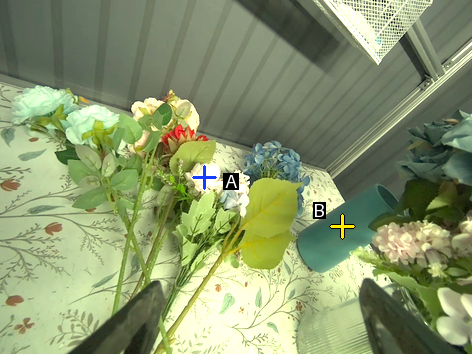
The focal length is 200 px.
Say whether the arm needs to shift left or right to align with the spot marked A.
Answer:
left
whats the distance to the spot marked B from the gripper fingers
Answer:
about 0.336 m
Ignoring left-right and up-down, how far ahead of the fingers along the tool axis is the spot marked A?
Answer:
about 0.201 m
